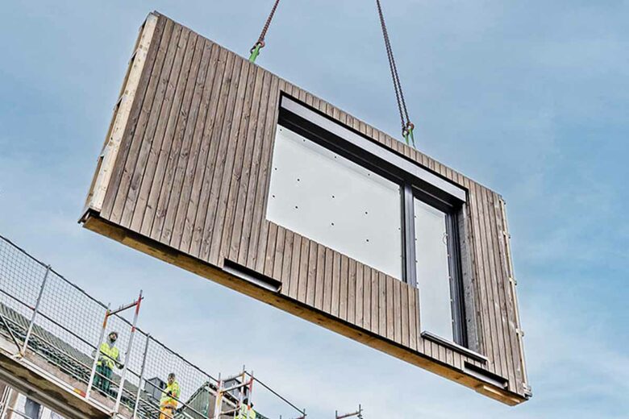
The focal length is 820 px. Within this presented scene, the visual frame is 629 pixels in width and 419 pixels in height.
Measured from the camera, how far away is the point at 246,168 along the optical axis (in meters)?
9.63

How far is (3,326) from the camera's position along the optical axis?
39.7 ft

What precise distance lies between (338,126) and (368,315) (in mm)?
2695

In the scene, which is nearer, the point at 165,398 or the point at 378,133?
the point at 378,133

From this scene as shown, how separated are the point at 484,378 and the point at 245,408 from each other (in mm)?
7795

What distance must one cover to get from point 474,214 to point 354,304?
9.85 ft

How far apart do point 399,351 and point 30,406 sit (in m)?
13.0

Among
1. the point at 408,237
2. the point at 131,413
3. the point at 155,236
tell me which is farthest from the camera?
the point at 131,413

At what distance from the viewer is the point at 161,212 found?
28.2ft

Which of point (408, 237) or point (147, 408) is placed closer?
point (408, 237)

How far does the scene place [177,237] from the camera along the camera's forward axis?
859 cm

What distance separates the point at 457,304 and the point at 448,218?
1.39 m

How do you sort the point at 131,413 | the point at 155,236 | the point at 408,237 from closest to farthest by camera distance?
the point at 155,236
the point at 408,237
the point at 131,413

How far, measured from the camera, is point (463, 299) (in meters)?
11.1

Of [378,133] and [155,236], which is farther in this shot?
[378,133]

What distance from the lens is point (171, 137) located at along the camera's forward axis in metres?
9.14

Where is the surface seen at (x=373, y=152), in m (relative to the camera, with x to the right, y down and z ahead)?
(0.81, -0.77, 11.09)

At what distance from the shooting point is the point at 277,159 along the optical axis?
400 inches

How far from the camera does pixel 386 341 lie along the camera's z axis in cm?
975

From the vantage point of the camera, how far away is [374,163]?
440 inches

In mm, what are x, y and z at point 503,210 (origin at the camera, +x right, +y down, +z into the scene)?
(2872, 18, 12383)

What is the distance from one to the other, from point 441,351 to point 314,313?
1886 millimetres

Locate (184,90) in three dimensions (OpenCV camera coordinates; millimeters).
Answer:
(-1531, -1399, 9586)
